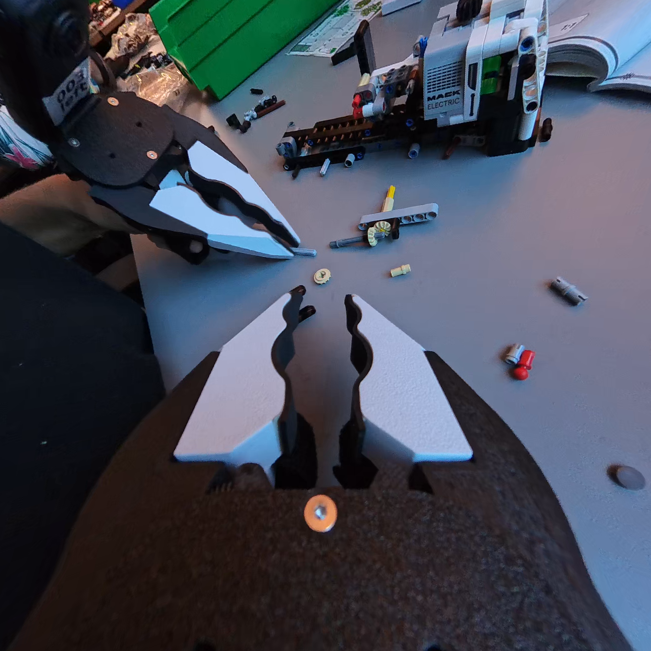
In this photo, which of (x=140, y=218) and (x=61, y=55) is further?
(x=140, y=218)

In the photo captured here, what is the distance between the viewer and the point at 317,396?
0.543ft

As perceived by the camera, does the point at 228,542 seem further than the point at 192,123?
No

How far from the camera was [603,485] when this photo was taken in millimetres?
105

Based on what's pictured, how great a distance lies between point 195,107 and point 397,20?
1.142ft

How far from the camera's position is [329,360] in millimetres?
173

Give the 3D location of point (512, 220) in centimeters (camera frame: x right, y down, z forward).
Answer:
(11.3, -6.3, 16.5)

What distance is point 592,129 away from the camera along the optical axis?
171 millimetres

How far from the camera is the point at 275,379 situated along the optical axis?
83mm

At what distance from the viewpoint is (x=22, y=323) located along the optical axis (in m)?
0.169

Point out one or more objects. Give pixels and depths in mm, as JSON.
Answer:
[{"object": "tan pin", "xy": [400, 270], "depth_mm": 175}, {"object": "grey pin", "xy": [568, 290], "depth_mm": 134}, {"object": "axle", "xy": [306, 251], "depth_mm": 217}, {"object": "green bin", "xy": [229, 45], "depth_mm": 402}, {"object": "tan gear disc", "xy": [322, 276], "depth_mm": 204}, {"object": "open instruction booklet", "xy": [598, 53], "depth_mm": 167}]

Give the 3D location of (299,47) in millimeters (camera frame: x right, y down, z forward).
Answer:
(-39, -416, 410)

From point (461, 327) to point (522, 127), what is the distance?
136 millimetres

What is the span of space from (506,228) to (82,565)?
216 millimetres

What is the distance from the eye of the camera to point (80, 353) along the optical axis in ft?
0.610

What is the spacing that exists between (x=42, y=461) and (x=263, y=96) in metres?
0.469

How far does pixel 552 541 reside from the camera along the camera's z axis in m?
0.049

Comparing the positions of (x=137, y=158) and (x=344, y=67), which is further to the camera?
(x=344, y=67)
